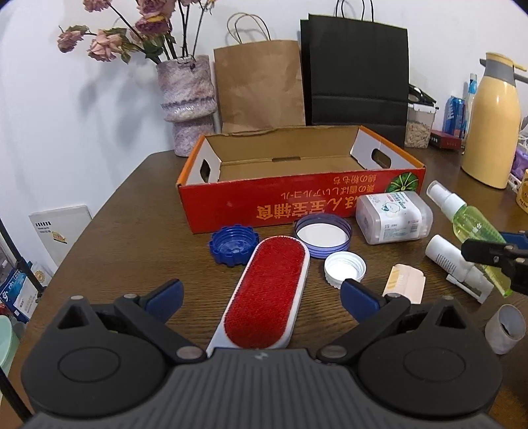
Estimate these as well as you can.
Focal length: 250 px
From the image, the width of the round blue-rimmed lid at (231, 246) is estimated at 5 cm.
